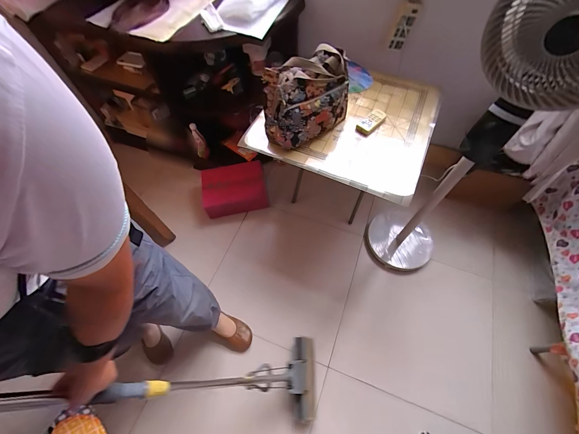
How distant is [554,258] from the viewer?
3.337ft

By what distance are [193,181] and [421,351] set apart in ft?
4.351

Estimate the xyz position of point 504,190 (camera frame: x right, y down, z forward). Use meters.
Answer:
(0.989, -0.123, 1.192)

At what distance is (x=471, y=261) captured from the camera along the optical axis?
1.261m

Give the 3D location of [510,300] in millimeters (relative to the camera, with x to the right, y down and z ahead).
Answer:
(985, 374, 1154)

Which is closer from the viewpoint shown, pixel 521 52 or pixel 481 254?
pixel 521 52

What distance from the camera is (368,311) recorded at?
1091 millimetres

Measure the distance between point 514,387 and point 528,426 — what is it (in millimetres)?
118

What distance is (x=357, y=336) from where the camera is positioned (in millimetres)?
1056

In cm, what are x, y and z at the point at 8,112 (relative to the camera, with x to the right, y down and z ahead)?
(-13.1, -4.9, 12.0)

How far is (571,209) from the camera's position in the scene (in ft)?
3.262

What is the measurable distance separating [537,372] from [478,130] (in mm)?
985

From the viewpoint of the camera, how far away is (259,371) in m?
0.837

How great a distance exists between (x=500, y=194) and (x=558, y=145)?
30.3cm

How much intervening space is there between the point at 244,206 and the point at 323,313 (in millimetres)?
626

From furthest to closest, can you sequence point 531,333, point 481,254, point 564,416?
1. point 481,254
2. point 531,333
3. point 564,416

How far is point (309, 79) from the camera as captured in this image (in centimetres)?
74.8

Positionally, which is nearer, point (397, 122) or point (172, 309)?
point (172, 309)

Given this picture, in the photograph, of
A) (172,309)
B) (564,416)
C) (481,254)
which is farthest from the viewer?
(481,254)

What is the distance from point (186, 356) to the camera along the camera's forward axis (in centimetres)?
102.4

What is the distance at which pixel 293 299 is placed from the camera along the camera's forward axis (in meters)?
1.174

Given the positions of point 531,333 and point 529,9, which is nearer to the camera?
point 529,9
